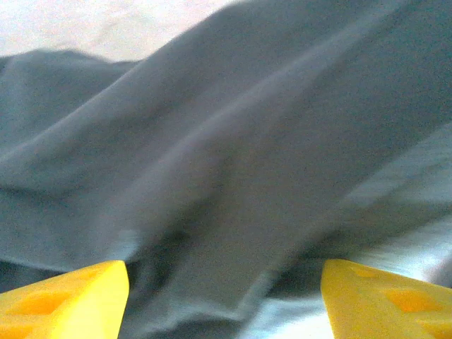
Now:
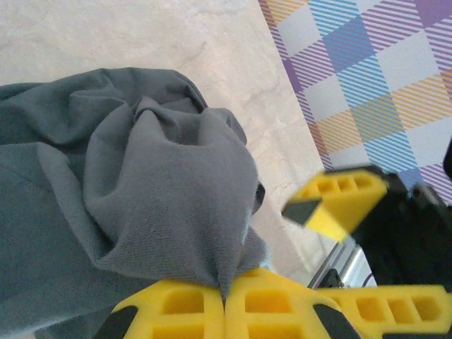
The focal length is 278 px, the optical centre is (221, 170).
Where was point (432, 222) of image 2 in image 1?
out of view
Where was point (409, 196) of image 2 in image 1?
moved
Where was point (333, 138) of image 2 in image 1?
out of view
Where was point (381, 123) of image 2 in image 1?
out of view
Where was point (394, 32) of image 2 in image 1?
out of view
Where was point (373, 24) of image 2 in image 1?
out of view
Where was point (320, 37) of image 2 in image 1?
out of view
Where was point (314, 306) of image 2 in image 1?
on the gripper
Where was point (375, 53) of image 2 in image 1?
out of view
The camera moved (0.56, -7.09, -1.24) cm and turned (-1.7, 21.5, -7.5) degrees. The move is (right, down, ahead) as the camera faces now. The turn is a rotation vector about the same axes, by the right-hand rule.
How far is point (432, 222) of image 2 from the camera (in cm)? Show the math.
Match in image 1: out of view, so can't triangulate
Estimated depth ~ 15.5 cm
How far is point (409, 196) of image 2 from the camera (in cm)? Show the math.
Match in image 1: it moved, so can't triangulate
Estimated depth ~ 18.6 cm
